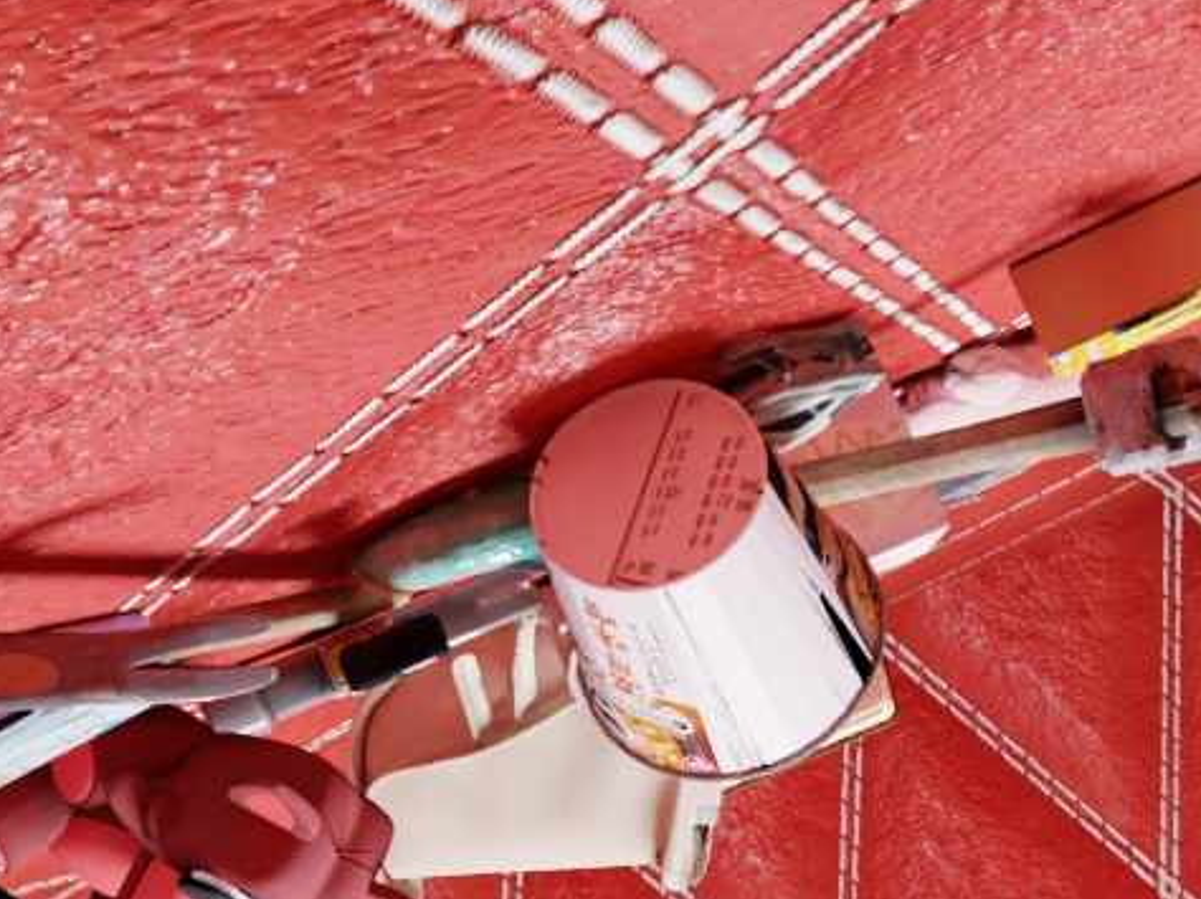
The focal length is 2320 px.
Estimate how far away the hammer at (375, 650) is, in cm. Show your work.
Opposite edges: (207, 720), (546, 582)
Physical size parallel to the image plane ≈ 15.6 cm
Size in pixels = sqrt((546 - 207)^2 + (720 - 582)^2) = 366 px
Distance = focal length * physical size / size in pixels = 2320 * 15.6 / 366 = 98.9 cm
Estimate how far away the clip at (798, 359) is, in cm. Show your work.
Opposite edges: (712, 381), (875, 351)
Physical size parallel to the image plane ≈ 6.2 cm
Size in pixels = sqrt((875 - 712)^2 + (381 - 351)^2) = 166 px
Distance = focal length * physical size / size in pixels = 2320 * 6.2 / 166 = 86.7 cm
